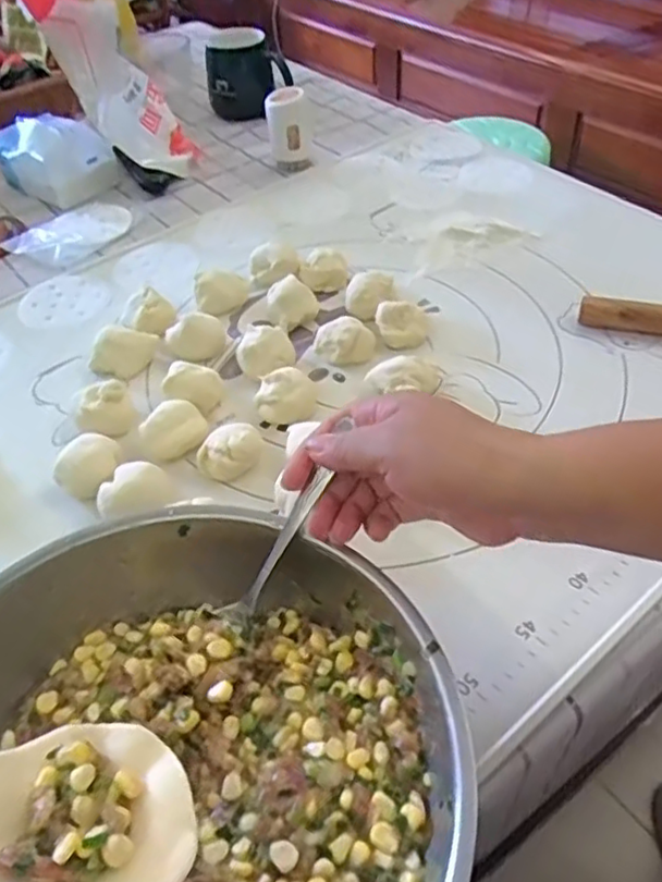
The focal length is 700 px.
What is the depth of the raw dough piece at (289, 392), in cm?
53.8
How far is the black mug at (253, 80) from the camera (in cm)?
94.6
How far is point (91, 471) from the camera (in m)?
0.483
